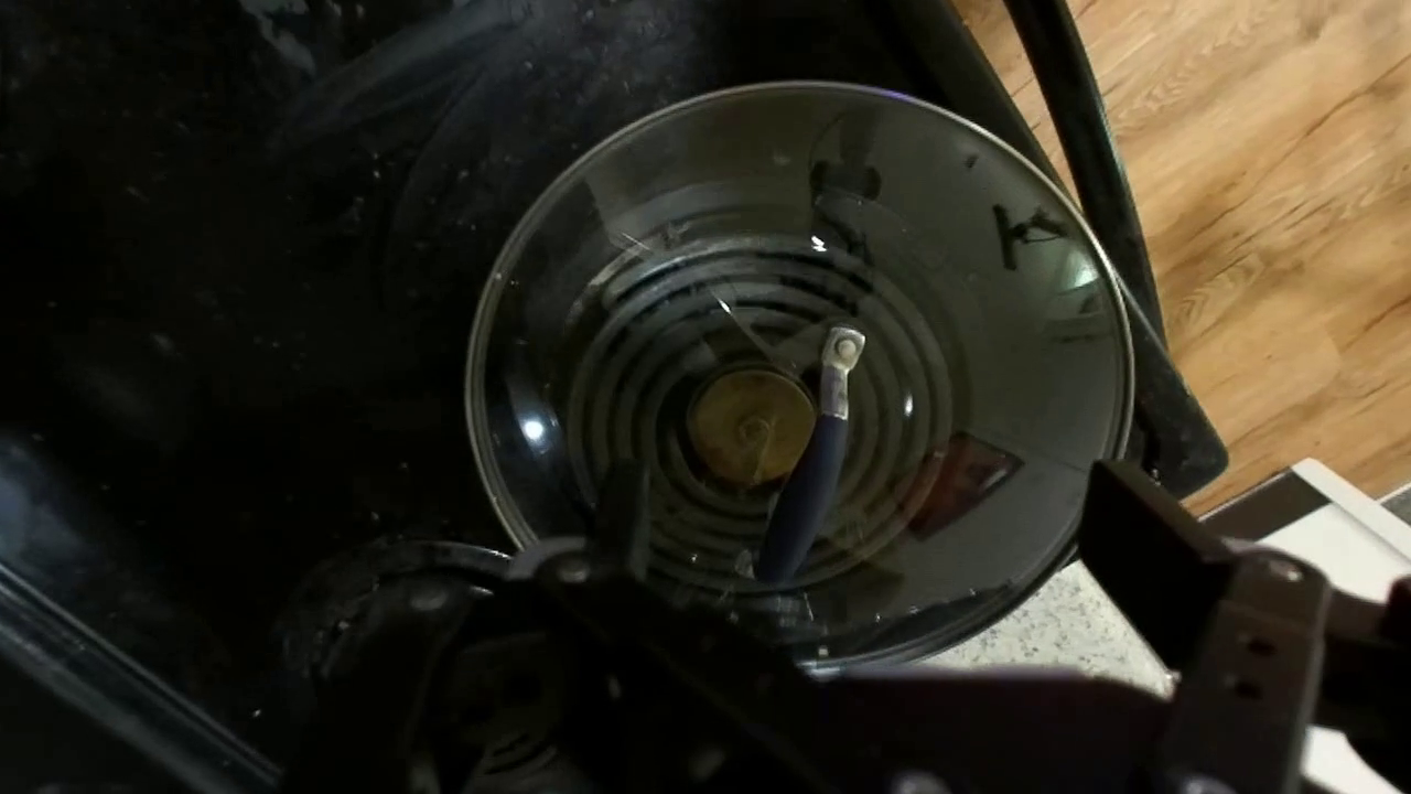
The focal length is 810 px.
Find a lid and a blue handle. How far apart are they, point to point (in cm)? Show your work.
Lid: pixel (798, 371), depth ≈ 37.9 cm
Blue handle: pixel (804, 501), depth ≈ 30.4 cm
Gap in the image plane ≈ 5.2 cm
Depth gap = 37.9 − 30.4 = 7.5 cm
Straight-line distance = √(gap in the image plane² + depth gap²) = √(5.2² + 7.5²) = 9.1 cm
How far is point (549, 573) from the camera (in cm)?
11.4
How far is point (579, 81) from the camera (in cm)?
33.7
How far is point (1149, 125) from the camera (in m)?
1.191
